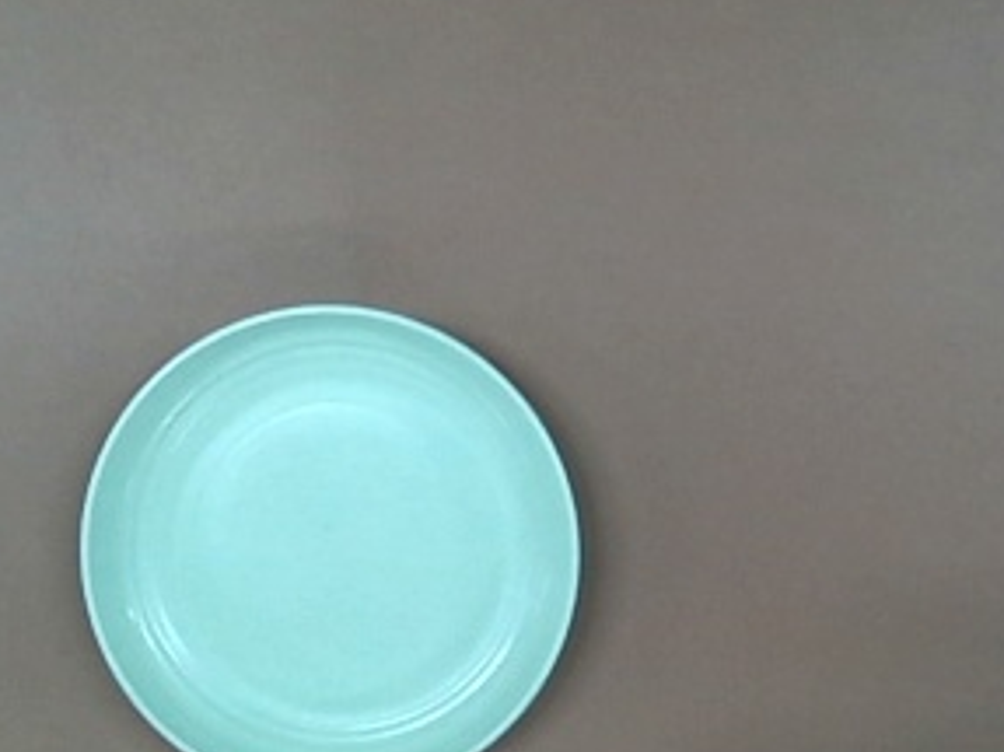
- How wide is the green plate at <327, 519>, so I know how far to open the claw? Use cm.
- around 19.9cm
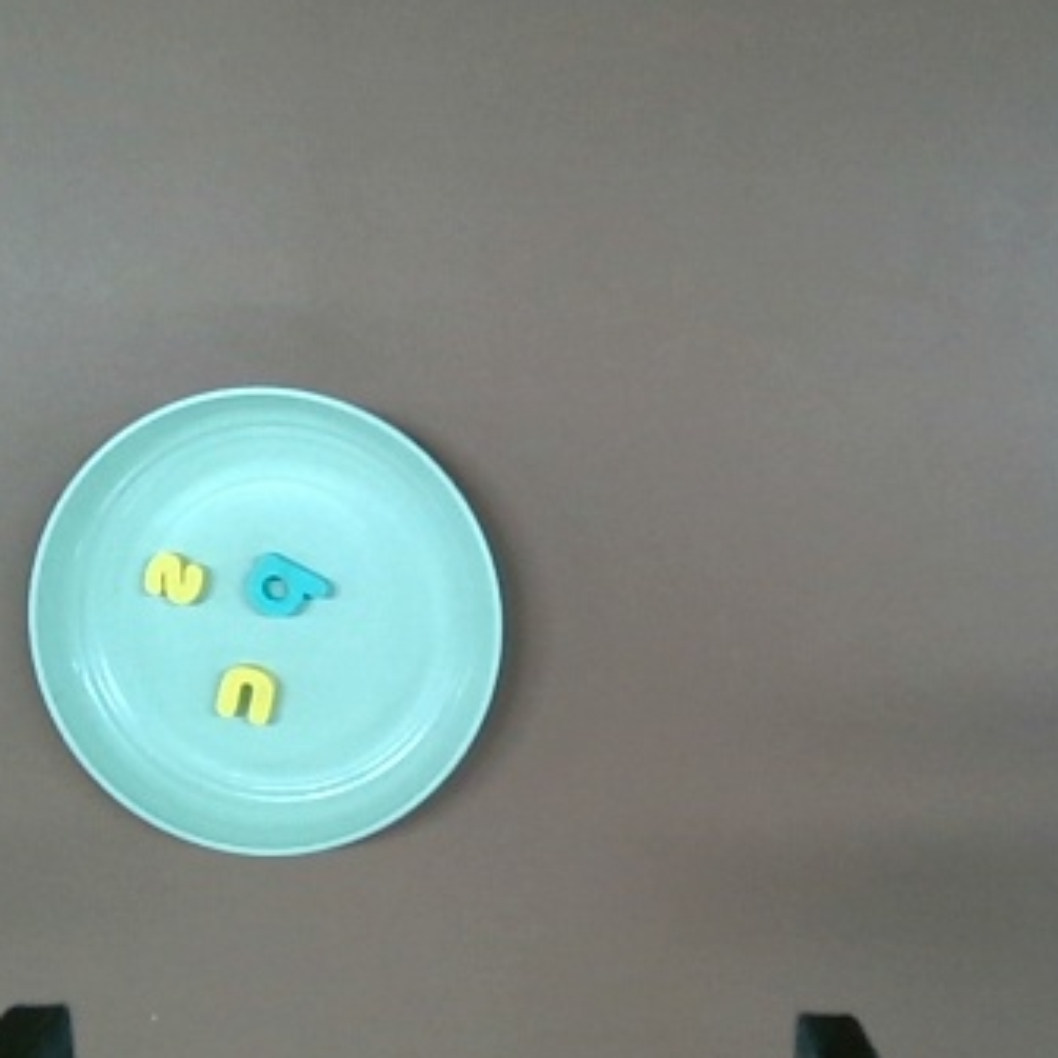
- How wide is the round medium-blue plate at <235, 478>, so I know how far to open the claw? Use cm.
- around 19.9cm
